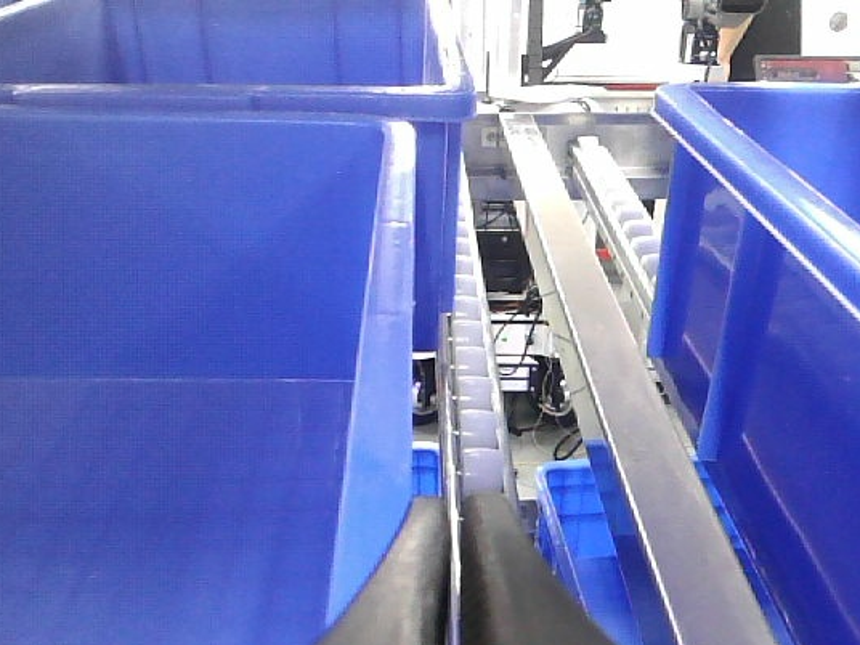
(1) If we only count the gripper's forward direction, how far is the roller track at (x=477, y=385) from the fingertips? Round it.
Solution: The roller track at (x=477, y=385): 14 in.
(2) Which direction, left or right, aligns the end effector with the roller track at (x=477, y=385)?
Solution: Pretty sure it's right.
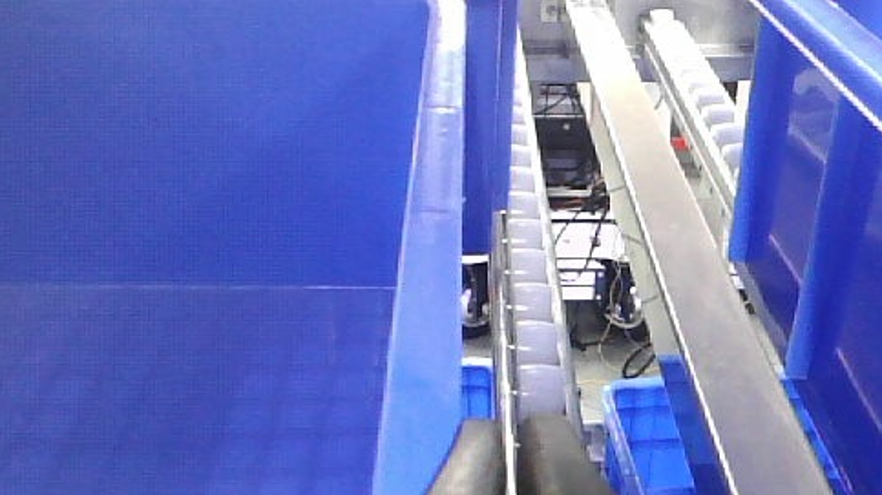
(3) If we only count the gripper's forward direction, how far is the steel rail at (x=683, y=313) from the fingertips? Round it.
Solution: The steel rail at (x=683, y=313): 11 in.
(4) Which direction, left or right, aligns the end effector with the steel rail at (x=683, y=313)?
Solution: Pretty sure it's right.
